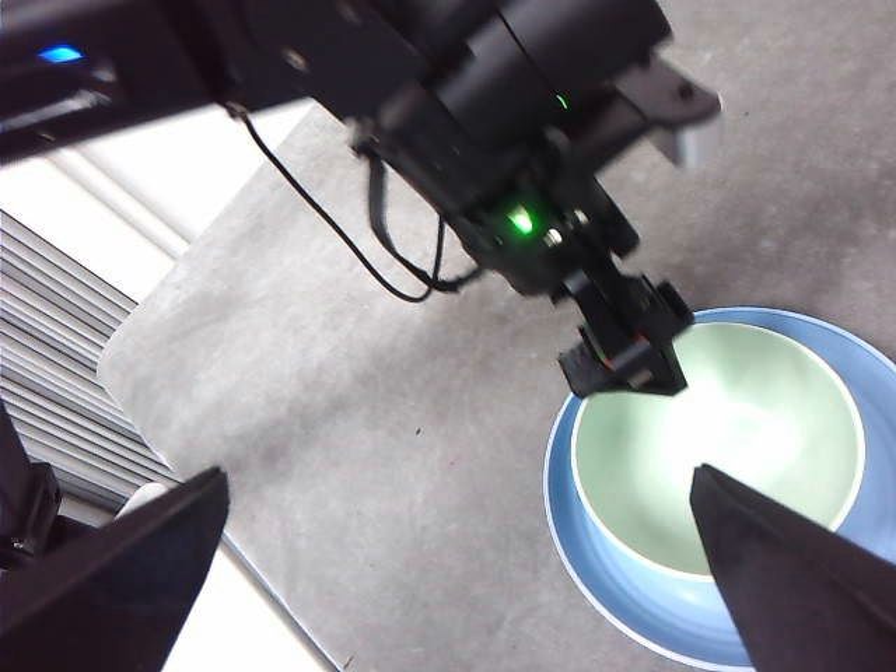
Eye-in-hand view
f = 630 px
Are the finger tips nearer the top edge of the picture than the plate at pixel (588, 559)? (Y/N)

Y

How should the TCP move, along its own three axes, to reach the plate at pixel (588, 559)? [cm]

Right: 7.2 centimetres; down: 17.3 centimetres; forward: 18.0 centimetres

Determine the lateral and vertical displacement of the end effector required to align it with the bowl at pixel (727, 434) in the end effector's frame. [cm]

Right: 15.5 centimetres; down: 11.6 centimetres

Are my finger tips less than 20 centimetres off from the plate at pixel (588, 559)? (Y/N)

N

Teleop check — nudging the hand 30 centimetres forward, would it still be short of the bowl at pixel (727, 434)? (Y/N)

N

